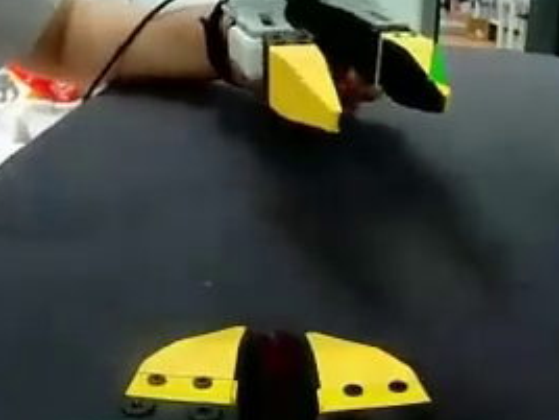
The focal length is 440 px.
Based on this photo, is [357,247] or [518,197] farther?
[518,197]

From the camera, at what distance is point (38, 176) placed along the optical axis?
0.216 meters

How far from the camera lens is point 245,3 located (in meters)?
0.227

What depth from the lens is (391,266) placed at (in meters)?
0.164

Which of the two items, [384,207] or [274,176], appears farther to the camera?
[274,176]

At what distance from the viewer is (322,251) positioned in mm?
173

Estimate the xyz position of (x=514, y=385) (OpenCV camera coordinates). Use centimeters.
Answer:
(6.8, 5.5, 11.1)

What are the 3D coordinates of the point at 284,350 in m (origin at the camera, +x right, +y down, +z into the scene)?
(0.001, 0.040, 0.120)

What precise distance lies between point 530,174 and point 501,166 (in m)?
0.019

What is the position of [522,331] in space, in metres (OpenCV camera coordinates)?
(0.081, 0.044, 0.130)

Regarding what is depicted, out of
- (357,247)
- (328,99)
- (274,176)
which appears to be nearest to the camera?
(328,99)

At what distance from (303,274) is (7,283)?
0.111m

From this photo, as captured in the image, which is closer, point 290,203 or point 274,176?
point 290,203

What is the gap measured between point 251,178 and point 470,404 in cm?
15.4

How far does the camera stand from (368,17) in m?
0.209

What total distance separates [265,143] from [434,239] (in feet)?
0.416

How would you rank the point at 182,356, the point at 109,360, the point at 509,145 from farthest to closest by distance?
1. the point at 509,145
2. the point at 109,360
3. the point at 182,356

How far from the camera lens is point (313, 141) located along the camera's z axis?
0.889 ft

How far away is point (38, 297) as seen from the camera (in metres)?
0.138

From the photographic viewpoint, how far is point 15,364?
0.111 m

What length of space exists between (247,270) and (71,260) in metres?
0.068

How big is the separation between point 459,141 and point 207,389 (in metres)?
0.246

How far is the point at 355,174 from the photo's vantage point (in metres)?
0.232
